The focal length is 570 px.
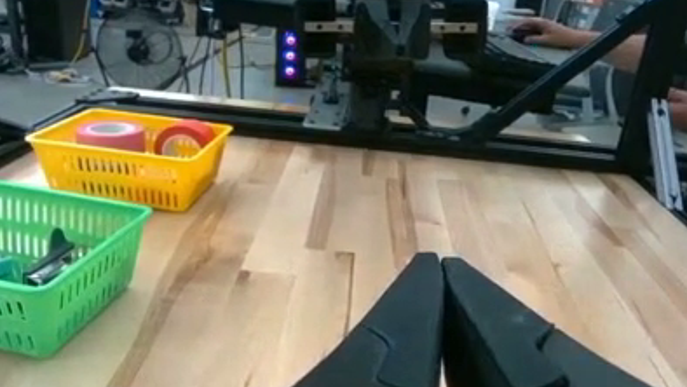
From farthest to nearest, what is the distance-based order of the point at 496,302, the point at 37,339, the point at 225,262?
the point at 225,262
the point at 37,339
the point at 496,302

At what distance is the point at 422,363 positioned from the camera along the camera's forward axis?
6.5cm

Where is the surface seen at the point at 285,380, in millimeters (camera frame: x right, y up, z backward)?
(-37, -123, -377)

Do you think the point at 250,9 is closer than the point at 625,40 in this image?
No

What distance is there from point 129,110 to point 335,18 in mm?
400

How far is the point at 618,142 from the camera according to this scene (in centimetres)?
81.6

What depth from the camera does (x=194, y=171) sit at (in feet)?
1.873

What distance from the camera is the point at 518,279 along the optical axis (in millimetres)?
522

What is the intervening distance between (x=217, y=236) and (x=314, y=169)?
205 millimetres

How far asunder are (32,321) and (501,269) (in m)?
0.384

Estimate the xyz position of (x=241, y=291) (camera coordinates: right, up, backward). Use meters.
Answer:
(-0.082, -0.080, -0.468)

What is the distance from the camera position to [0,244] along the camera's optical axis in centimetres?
49.5

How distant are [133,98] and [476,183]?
0.539m

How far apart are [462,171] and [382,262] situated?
27.8cm

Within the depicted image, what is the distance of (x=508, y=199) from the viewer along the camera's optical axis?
692mm

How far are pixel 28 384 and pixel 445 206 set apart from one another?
0.441m

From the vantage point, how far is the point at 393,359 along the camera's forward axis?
2.61 inches

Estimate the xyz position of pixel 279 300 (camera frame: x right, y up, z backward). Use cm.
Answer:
(-5.0, -8.6, -46.3)

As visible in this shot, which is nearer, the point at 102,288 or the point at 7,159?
the point at 102,288

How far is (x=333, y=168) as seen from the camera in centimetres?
73.7

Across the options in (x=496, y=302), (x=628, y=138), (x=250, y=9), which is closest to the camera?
(x=496, y=302)

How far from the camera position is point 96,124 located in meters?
0.622
